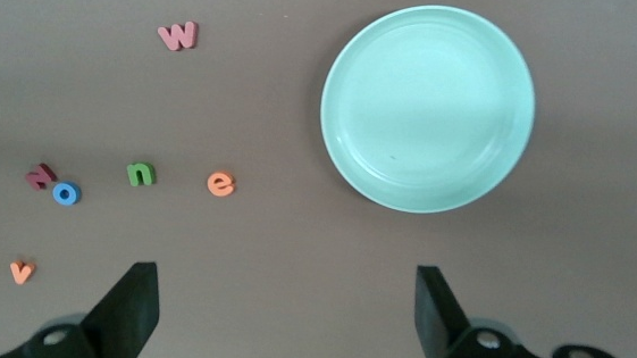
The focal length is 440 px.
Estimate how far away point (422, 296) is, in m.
0.14
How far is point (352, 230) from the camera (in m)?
0.47
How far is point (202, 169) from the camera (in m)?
0.46
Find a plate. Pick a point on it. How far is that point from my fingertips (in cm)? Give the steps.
Where the fingertips would meet: pixel (290, 275), depth ≈ 16.4 cm
Plate: pixel (428, 91), depth ≈ 42.5 cm
Ahead = object depth - fingertip depth = 42.5 - 16.4 = 26.1 cm
Right of the fingertips ≈ 11.6 cm
Down from the fingertips ≈ -8.3 cm
Distance = √(ahead² + right² + down²) = √(26.1² + 11.6² + (-8.3)²) = 29.7 cm
